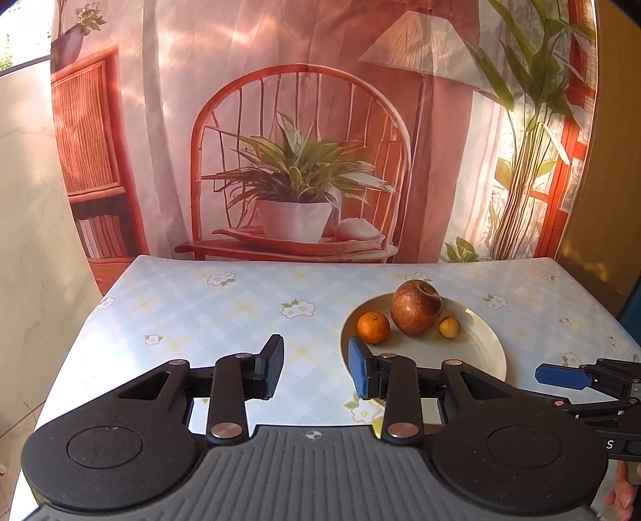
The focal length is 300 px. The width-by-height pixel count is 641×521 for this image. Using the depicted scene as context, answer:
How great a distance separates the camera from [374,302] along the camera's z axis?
370 mm

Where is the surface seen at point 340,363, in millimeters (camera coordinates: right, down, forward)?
(29, 102, 319)

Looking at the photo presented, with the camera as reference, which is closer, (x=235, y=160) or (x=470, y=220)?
(x=235, y=160)

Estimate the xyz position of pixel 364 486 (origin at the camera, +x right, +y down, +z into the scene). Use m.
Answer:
(0.009, 0.039, 0.044)

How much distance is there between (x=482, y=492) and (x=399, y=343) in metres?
0.31

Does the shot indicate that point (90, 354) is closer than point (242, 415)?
No

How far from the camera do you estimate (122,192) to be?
50.0cm

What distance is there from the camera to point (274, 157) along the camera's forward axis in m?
0.49

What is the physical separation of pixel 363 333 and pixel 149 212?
475mm

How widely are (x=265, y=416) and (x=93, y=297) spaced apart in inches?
33.90

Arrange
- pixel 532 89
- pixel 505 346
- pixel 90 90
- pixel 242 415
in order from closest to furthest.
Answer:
pixel 242 415, pixel 505 346, pixel 90 90, pixel 532 89

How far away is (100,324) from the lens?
0.34 meters

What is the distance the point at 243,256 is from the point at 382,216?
29.0 cm

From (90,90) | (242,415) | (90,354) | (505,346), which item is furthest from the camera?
(90,90)

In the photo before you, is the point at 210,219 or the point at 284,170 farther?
the point at 210,219

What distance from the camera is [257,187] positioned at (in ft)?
1.73

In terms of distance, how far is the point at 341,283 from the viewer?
446 mm

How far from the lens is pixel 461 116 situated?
45.7 cm

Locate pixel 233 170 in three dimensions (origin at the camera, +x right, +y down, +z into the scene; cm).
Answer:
(-14.5, -17.8, 50.7)

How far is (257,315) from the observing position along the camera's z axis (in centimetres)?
38.0

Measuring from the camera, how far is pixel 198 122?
0.45m

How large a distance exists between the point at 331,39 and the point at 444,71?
0.21 metres

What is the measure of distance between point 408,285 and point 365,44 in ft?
1.28
